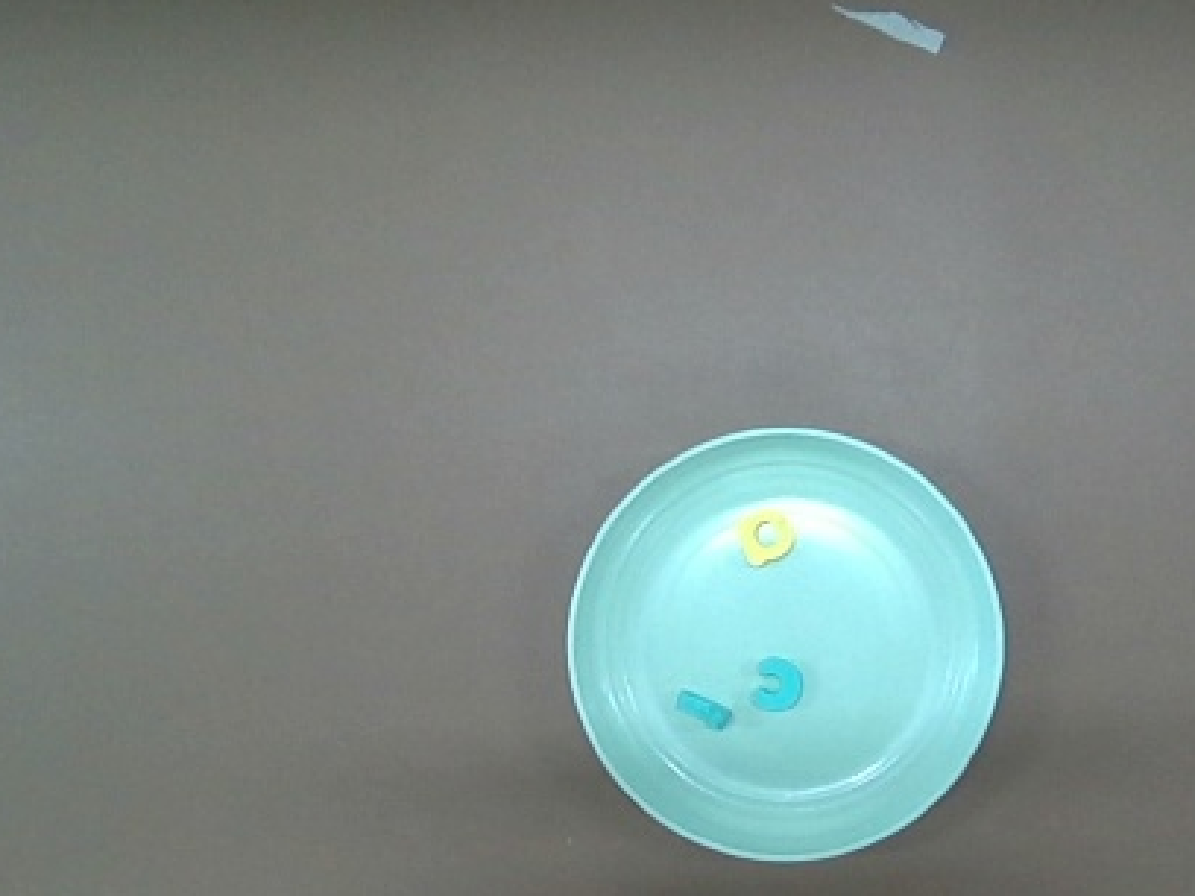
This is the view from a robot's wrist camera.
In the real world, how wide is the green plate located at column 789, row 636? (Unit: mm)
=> 197 mm
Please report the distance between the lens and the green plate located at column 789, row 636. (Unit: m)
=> 0.53 m
